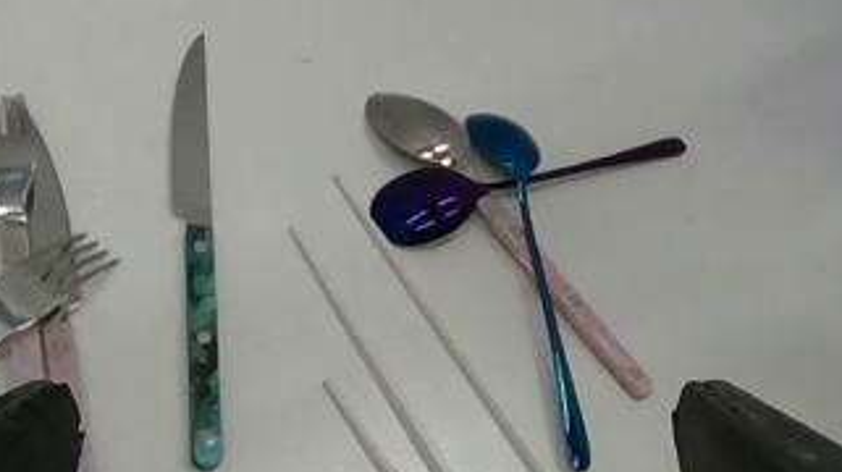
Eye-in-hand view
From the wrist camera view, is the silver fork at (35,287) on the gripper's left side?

Yes.

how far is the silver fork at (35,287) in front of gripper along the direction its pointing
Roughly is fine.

19 centimeters along the approach axis.

